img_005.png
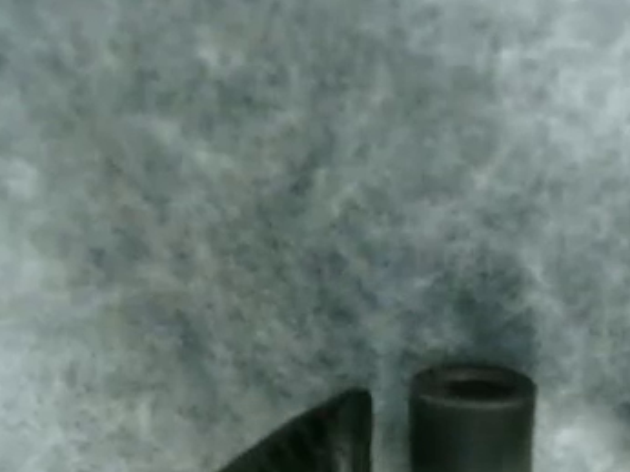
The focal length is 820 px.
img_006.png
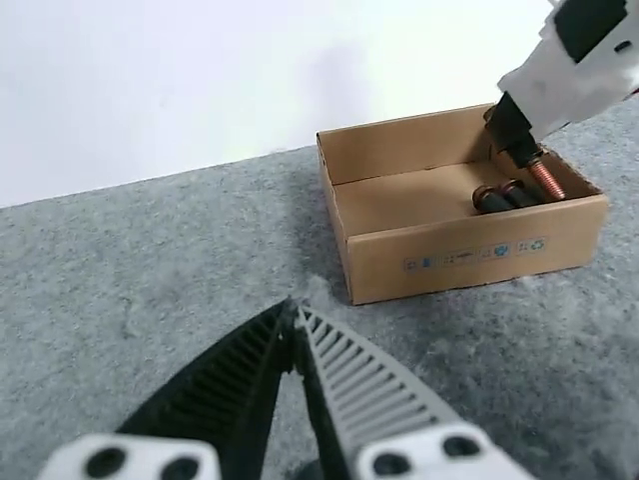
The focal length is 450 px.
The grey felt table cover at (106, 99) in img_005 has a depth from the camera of 13 cm.
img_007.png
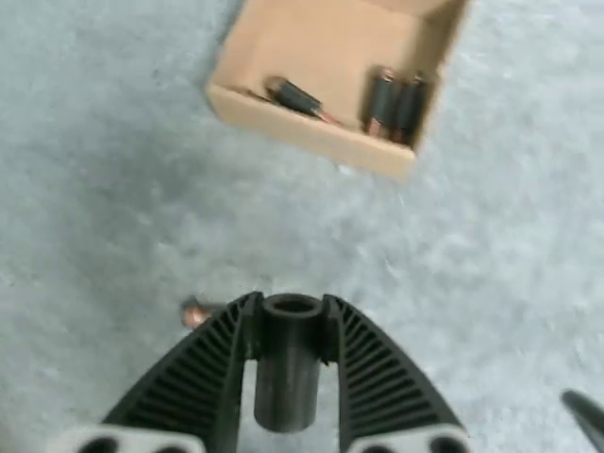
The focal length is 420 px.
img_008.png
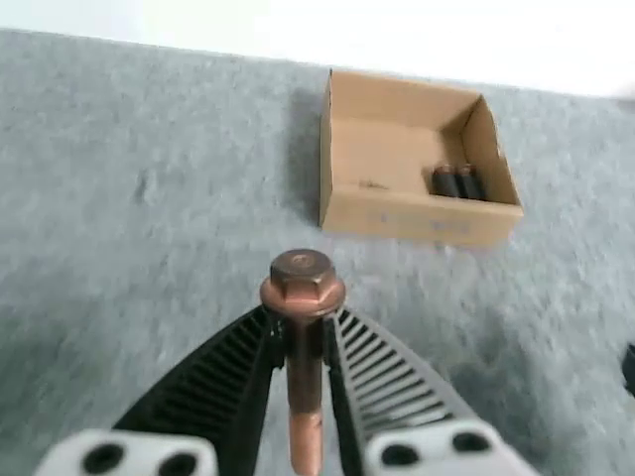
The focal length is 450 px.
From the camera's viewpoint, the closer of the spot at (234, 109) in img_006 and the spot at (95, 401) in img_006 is the spot at (95, 401) in img_006.
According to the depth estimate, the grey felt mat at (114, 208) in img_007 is 32 cm from the camera.
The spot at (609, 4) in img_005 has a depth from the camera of 10 cm.
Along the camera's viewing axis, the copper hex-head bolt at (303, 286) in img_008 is 11 cm out.
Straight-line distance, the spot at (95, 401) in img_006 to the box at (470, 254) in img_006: 23 cm.
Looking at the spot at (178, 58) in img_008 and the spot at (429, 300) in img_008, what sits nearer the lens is the spot at (429, 300) in img_008.
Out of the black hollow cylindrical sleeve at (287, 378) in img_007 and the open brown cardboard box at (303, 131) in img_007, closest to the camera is the black hollow cylindrical sleeve.
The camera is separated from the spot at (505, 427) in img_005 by 11 cm.
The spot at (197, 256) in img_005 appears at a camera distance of 13 cm.
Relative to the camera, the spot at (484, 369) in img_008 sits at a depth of 31 cm.
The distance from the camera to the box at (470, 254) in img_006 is 26 cm.
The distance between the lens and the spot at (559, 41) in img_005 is 11 cm.
